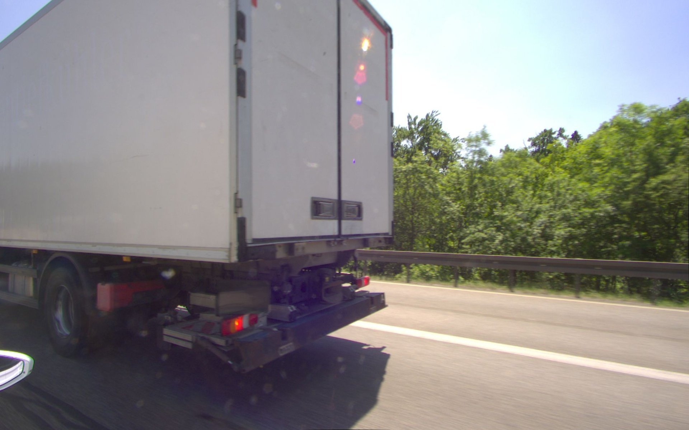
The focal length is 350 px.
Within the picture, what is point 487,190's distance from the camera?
17.0 m

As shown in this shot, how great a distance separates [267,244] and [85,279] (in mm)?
2712

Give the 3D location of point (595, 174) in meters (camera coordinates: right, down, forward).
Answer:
(11.79, -2.12, 16.55)

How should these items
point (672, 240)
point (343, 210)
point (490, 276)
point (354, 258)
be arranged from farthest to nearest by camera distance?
1. point (490, 276)
2. point (672, 240)
3. point (354, 258)
4. point (343, 210)

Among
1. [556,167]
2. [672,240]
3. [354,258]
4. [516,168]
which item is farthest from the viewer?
[556,167]

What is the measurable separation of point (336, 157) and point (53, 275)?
3782mm

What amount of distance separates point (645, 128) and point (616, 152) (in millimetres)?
1535

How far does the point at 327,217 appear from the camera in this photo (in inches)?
116

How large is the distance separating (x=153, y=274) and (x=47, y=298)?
1754mm

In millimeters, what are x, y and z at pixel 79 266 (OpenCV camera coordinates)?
(-2904, 477, 3861)

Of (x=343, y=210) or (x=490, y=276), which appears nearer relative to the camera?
(x=343, y=210)

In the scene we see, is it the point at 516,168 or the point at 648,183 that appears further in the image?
the point at 516,168

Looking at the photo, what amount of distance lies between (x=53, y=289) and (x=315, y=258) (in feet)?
11.8

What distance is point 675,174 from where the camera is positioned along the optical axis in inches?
500

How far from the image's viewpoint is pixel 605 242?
1508 centimetres

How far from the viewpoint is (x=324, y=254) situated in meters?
2.87

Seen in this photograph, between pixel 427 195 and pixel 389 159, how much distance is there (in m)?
12.9

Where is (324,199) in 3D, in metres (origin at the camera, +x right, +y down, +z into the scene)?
(-0.17, -0.17, 2.91)

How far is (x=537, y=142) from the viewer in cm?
4001

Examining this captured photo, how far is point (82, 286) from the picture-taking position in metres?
3.71

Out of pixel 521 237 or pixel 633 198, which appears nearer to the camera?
pixel 633 198

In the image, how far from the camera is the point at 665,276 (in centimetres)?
675

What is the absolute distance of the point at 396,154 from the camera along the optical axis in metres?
4.20
